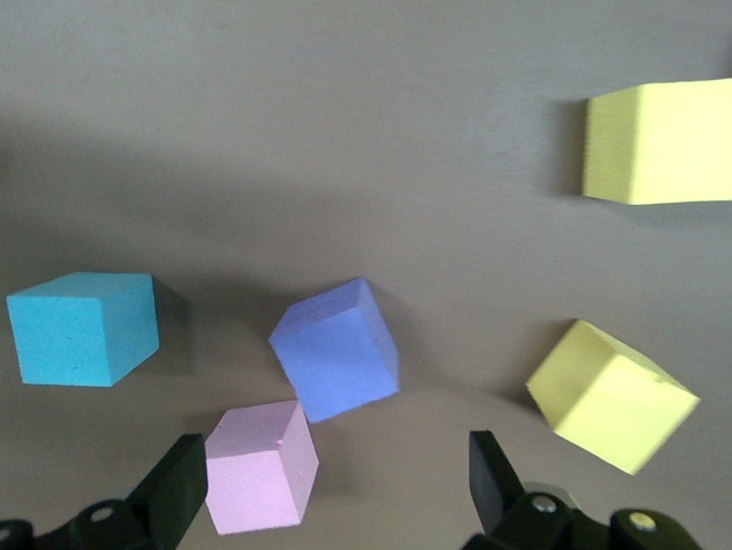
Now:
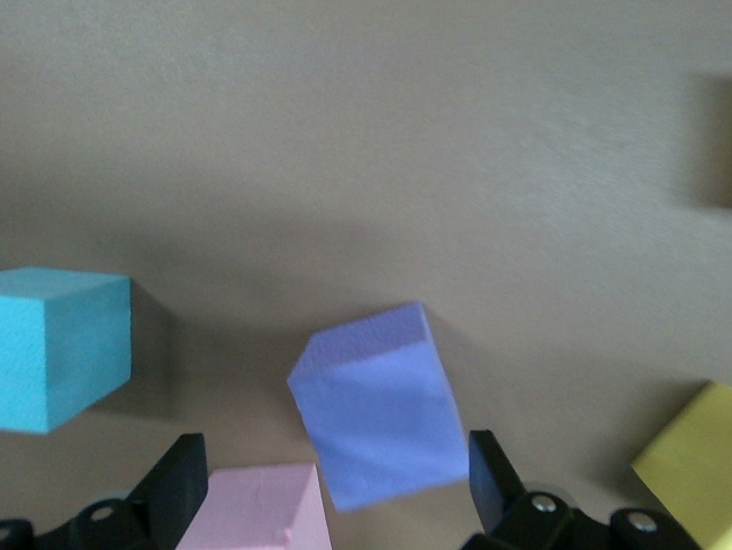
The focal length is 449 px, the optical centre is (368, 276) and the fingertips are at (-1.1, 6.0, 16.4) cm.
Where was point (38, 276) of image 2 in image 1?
[85, 279]
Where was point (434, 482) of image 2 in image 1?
[372, 399]
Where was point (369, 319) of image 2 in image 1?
[327, 292]
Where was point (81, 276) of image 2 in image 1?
[115, 276]
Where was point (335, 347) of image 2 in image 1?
[300, 315]
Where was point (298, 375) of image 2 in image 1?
[276, 336]
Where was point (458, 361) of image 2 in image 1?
[396, 318]
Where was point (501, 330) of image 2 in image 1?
[424, 293]
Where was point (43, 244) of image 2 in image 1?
[84, 254]
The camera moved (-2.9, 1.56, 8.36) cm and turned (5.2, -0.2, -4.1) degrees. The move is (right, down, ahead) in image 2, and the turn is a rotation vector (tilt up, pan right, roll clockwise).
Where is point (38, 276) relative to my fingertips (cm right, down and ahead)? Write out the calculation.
Match in image 1: (85, 279)
Lens distortion: small
With the camera's turn undone = (85, 279) rotated by (-5.2, 0.2, 4.1) degrees = (85, 300)
Parallax in x = 85 - 38 = 47 px
Pixels from centre = 85 - 368 = -283 px
Depth = (focal length × move right - pixels from centre × move ahead) / parallax = (449 × (-2.9) - (-283) × 8.36) / 47 = (-1302.1 - (-2365.88)) / 47 = 1063.78 / 47 = 22.6 cm
Right of the camera ≈ -16.9 cm
Down from the camera ≈ 0.0 cm
Offset = (right, down, depth) - fingertips = (-16.9, 0.0, 22.6) - (-1.1, 6.0, 16.4) = (-15.8, -6.0, 6.2) cm
Between the fingers? no
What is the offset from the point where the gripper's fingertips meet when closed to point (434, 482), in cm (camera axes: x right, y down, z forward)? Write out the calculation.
Match in image 1: (372, 399)
Lens distortion: small
With the camera's turn undone = (372, 399) rotated by (-5.2, 0.2, 4.1) degrees = (363, 444)
Parallax in x = 363 - 434 = -71 px
Pixels from centre = 363 - 368 = -5 px
Depth = (focal length × move right - pixels from centre × move ahead) / parallax = (449 × (-2.9) - (-5) × 8.36) / (-71) = (-1302.1 - (-41.8)) / (-71) = -1260.3 / (-71) = 17.8 cm
Right of the camera = (x - centre x) × depth / focal length = (434 - 368) × 17.8 / 449 = 2.6 cm
Down from the camera = (y - centre y) × depth / focal length = (482 - 276) × 17.8 / 449 = 8.2 cm
Offset = (right, down, depth) - fingertips = (2.6, 8.2, 17.8) - (-1.1, 6.0, 16.4) = (3.7, 2.2, 1.4) cm
Between the fingers? no
